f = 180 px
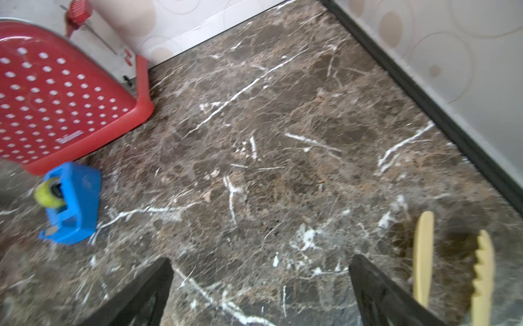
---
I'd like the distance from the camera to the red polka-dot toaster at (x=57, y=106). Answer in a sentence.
That's 10.9 inches.
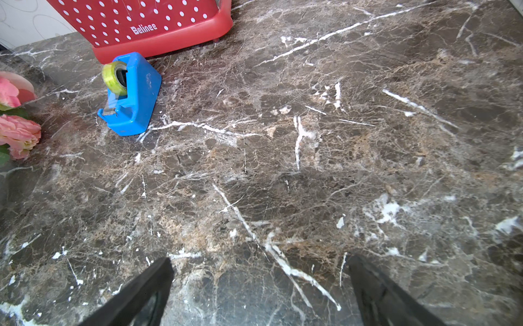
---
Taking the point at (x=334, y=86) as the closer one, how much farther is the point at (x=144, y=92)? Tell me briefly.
Close to 1.5 inches.
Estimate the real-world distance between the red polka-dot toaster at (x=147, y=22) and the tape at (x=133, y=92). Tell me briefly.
Just about 4.6 inches.
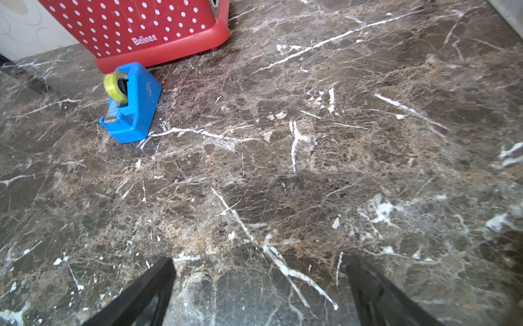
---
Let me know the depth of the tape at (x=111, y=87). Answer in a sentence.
I'd say 10.7 inches.
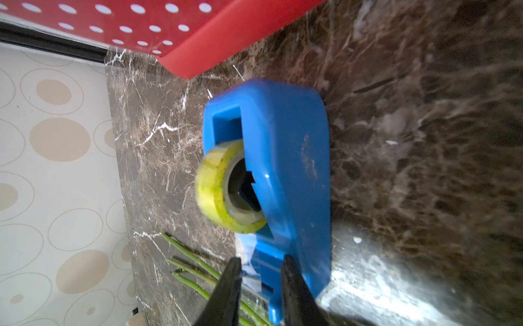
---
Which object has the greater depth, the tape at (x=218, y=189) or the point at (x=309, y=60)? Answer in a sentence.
The point at (x=309, y=60) is more distant.
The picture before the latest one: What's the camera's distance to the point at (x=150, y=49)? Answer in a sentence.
It's roughly 12.8 inches from the lens.
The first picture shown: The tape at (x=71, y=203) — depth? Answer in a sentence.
Its depth is about 11.2 inches.
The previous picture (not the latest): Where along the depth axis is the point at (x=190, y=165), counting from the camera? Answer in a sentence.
I'd estimate 10.0 inches.
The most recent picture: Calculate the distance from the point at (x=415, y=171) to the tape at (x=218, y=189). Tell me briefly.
approx 3.5 inches
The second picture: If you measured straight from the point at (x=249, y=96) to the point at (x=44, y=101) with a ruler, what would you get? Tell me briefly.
~17.4 inches
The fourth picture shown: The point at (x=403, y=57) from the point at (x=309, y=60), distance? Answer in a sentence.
It's about 1.8 inches.
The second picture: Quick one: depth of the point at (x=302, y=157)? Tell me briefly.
Maybe 8.6 inches.
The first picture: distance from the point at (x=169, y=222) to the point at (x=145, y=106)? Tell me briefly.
Roughly 8.2 inches.
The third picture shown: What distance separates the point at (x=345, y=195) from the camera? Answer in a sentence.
Its depth is about 7.8 inches.
